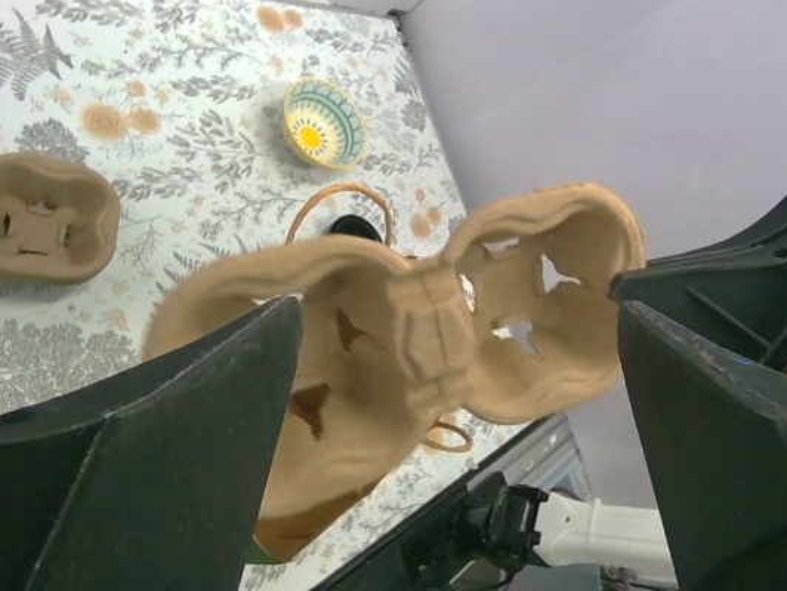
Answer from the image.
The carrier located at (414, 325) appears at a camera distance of 23.5 cm.
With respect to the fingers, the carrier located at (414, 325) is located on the left.
